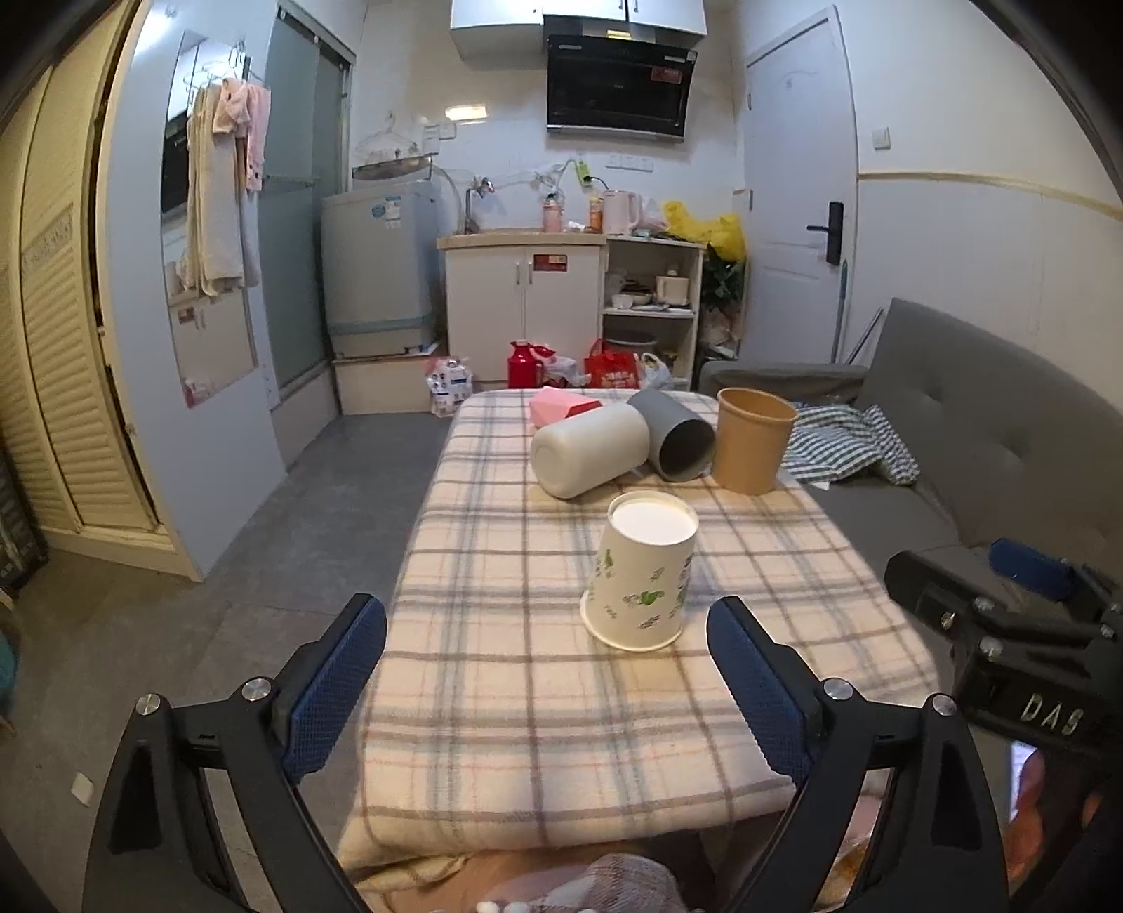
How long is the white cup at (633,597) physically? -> approx. 0.10 metres
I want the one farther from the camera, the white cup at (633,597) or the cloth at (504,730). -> the white cup
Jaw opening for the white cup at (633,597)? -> approx. 0.05 metres
